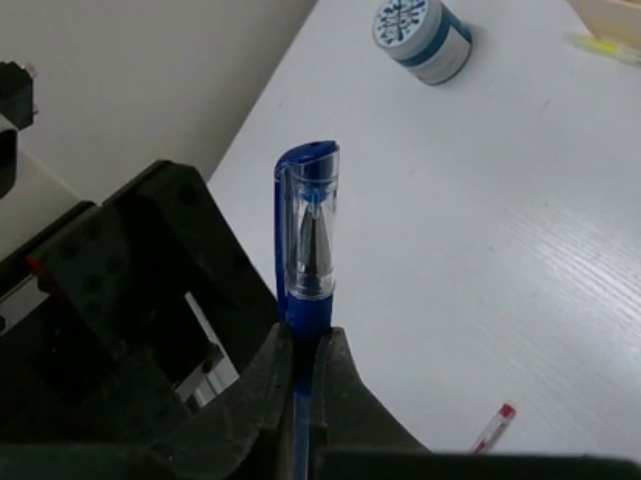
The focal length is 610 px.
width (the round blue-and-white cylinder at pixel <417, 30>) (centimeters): 6.1
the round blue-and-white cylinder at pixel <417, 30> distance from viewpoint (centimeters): 51.8
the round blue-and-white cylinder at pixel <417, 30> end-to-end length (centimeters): 9.1
